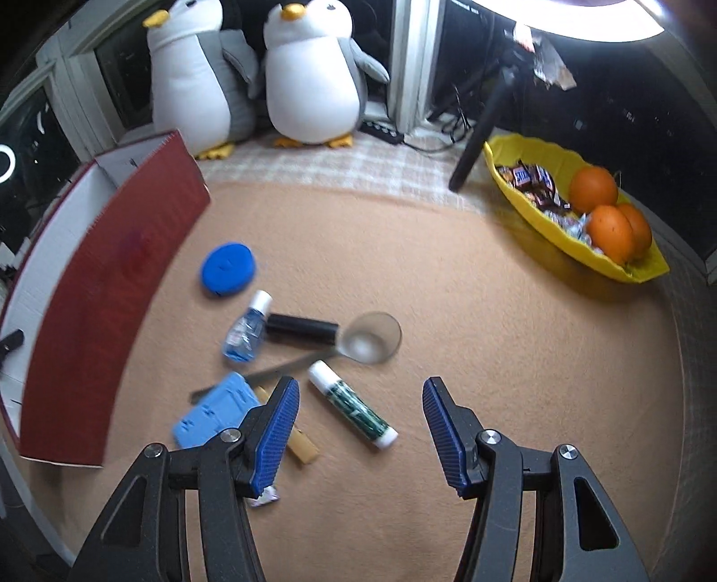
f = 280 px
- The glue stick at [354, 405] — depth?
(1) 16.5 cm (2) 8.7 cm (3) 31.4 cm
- 1
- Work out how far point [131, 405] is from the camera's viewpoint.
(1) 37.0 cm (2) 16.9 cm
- 2
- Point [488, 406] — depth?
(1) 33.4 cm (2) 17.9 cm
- 2
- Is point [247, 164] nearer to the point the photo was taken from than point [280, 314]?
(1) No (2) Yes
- 1
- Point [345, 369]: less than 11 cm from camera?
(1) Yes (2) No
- 2
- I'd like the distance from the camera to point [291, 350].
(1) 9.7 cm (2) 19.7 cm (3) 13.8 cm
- 2
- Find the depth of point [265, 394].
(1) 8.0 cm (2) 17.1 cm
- 2
